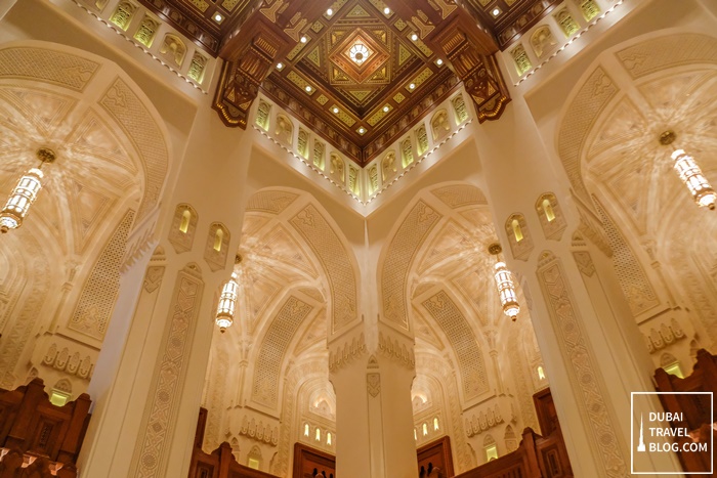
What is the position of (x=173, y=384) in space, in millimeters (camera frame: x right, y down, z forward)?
(-1662, 1308, 4922)

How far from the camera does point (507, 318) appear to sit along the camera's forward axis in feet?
33.0

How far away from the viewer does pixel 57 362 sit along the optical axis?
25.4 feet

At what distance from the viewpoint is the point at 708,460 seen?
4.19 m

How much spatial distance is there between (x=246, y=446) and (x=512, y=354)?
4857mm

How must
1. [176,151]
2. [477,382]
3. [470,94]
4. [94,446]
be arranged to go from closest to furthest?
1. [94,446]
2. [176,151]
3. [470,94]
4. [477,382]

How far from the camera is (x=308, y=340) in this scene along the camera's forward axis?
424 inches

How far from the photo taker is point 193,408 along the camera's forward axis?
4953 millimetres

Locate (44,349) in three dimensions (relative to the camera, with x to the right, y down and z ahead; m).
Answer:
(-4.43, 1.56, 7.72)

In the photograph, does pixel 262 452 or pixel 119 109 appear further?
pixel 262 452

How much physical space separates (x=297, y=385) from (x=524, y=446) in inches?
215

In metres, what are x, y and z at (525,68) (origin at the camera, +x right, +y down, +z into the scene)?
(2.42, -2.48, 7.93)

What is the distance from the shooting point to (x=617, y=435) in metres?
4.46

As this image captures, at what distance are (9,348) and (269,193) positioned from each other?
4220mm

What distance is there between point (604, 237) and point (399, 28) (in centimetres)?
512

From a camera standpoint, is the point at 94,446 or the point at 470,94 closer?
the point at 94,446

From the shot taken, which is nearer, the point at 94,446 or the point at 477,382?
the point at 94,446

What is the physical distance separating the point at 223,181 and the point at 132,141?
4.45ft

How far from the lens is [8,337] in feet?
25.4

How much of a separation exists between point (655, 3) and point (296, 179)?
528 centimetres

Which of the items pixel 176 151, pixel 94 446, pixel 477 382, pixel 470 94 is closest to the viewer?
pixel 94 446

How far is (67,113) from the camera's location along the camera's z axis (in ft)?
23.9

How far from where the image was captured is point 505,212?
6.61 metres
